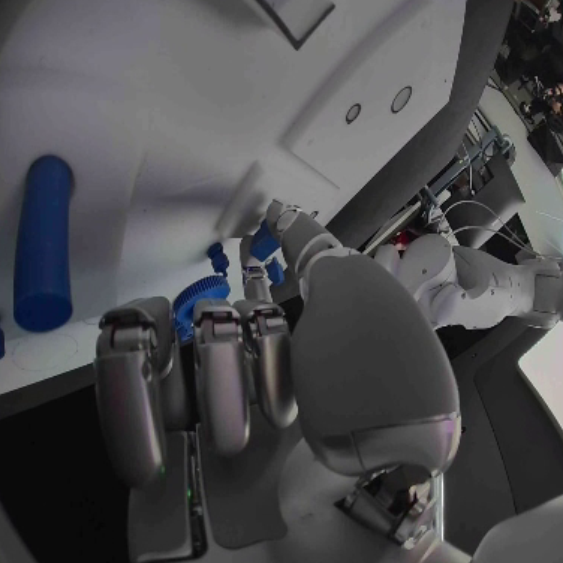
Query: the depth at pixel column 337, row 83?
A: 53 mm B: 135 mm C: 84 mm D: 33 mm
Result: C: 84 mm
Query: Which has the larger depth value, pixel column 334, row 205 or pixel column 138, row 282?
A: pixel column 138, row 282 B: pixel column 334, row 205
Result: B: pixel column 334, row 205
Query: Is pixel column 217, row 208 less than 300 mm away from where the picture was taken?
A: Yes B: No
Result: A: Yes
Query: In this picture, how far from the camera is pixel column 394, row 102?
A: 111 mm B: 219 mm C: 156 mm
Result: A: 111 mm
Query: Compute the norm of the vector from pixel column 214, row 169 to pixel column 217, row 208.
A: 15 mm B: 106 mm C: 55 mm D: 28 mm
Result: D: 28 mm
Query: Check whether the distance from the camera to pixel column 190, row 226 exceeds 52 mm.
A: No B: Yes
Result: B: Yes
